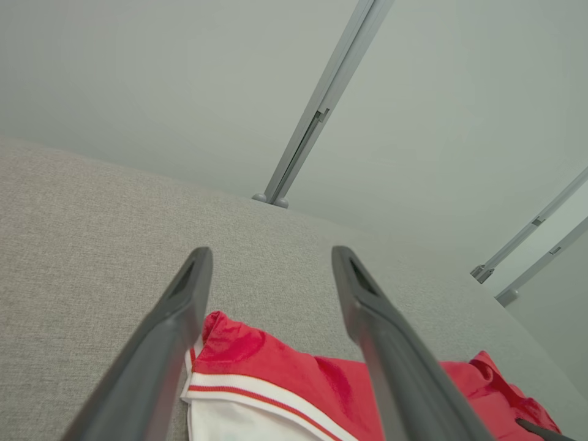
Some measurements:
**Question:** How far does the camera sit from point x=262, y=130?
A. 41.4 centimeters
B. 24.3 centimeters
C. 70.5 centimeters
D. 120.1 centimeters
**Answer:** C. 70.5 centimeters

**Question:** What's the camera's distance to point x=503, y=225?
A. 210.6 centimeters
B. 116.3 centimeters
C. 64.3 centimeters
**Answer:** B. 116.3 centimeters

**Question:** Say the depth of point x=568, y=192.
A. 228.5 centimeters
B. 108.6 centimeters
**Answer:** B. 108.6 centimeters

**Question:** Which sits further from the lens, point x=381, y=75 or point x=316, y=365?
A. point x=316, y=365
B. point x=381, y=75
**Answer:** B. point x=381, y=75

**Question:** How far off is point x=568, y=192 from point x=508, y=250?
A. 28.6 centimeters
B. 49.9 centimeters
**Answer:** A. 28.6 centimeters

